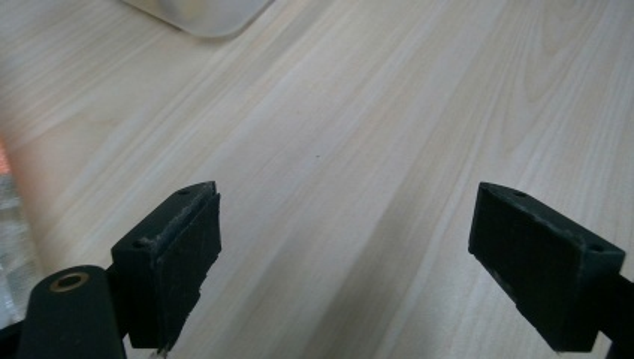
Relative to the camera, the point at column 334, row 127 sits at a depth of 6.4 inches.
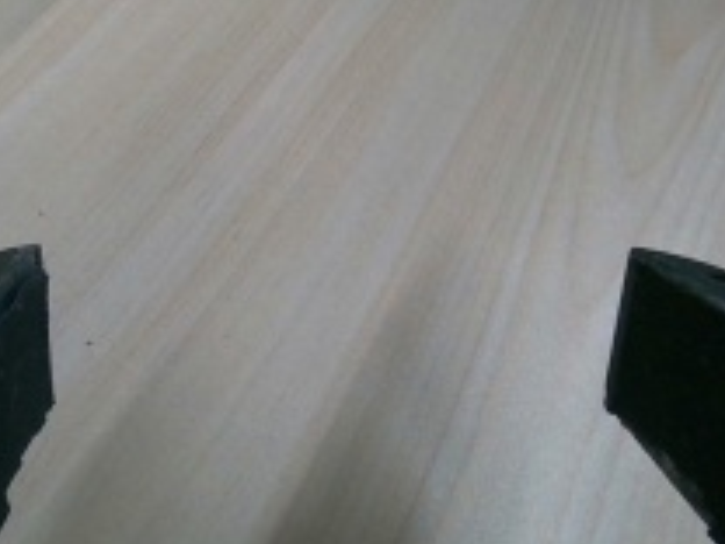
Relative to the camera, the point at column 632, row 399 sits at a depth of 3.7 inches.
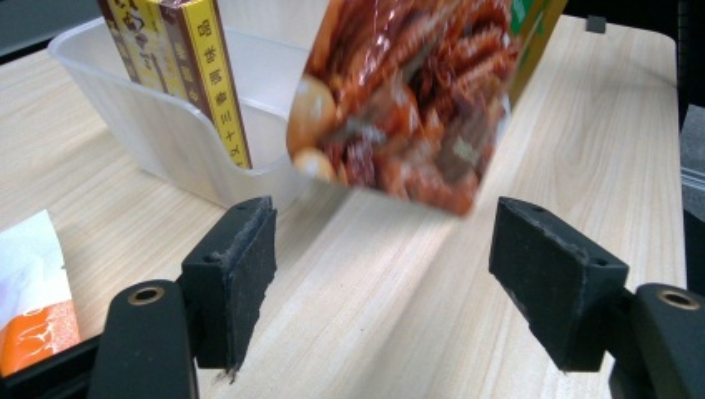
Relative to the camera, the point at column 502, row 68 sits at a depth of 6.1 inches.
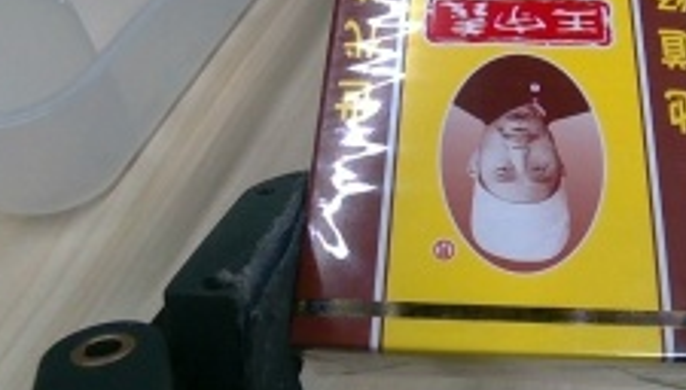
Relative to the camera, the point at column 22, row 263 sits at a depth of 7.8 inches.
